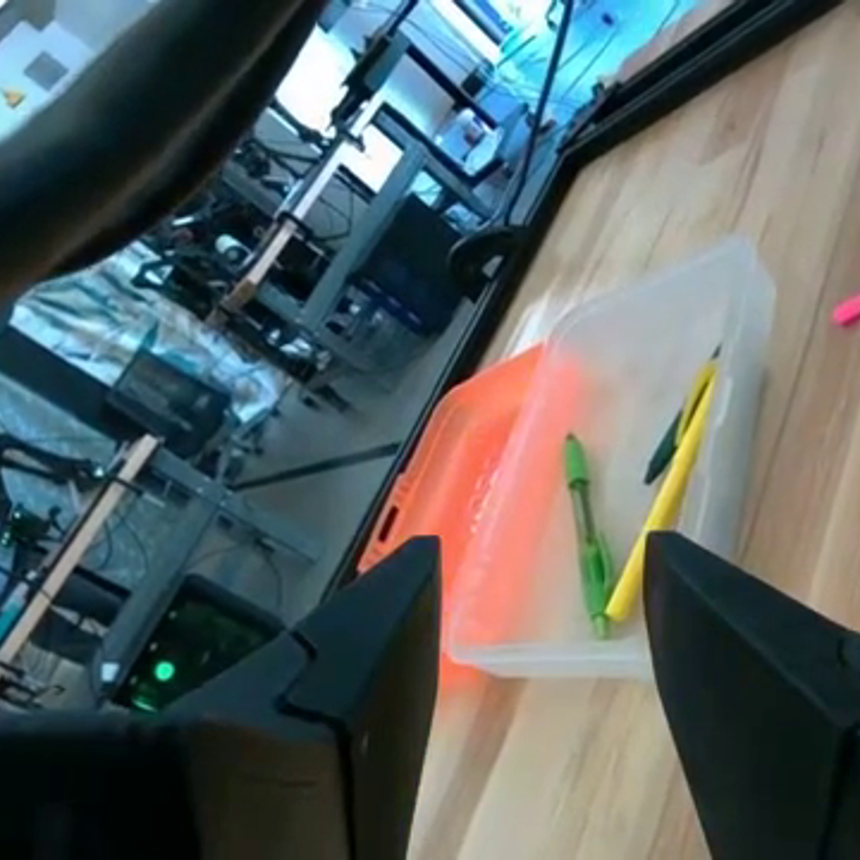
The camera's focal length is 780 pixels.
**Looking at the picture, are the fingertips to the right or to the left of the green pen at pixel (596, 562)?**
left

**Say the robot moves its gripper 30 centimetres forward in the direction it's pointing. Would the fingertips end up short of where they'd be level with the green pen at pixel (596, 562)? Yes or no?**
no

